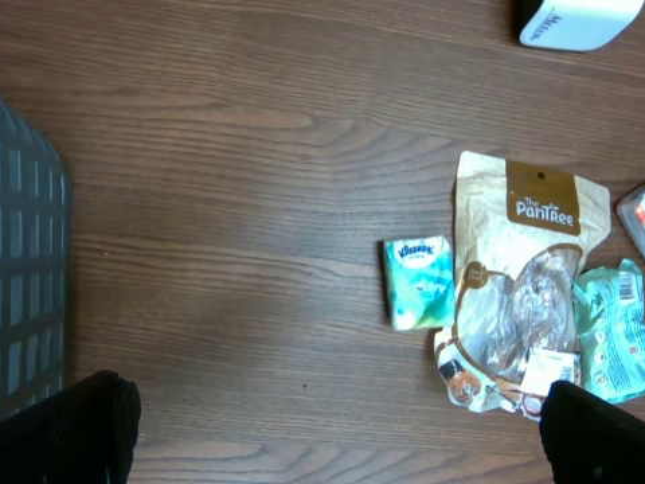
- In the photo, does the teal packet at column 621, row 377 appear to the left of the hand?
- no
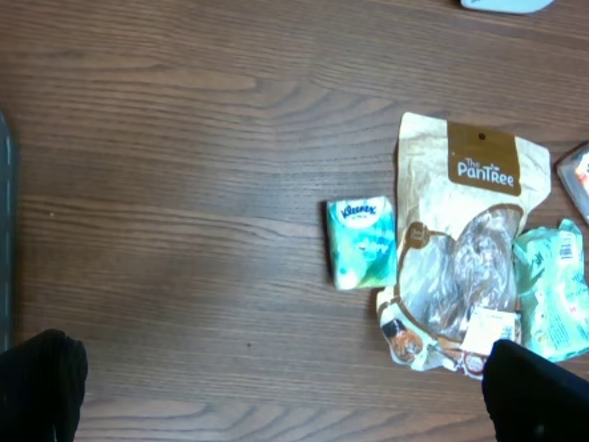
- In the photo, does the teal packet at column 560, row 321 appear to the left of the hand?
- no
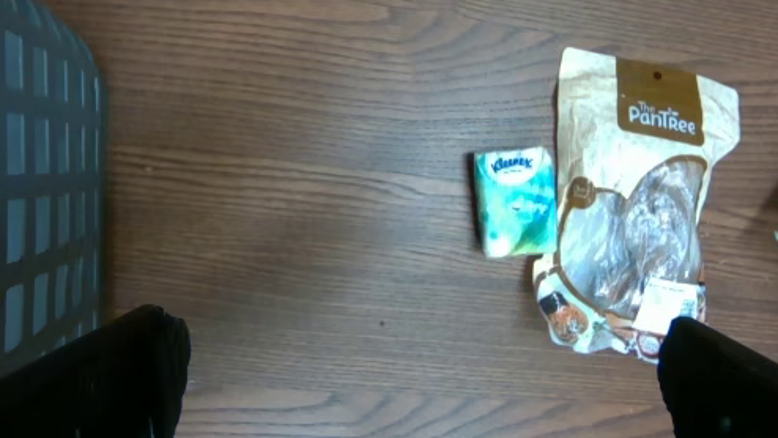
- In the photo, does the tan snack bag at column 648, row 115 appear to the left of the hand?
- no
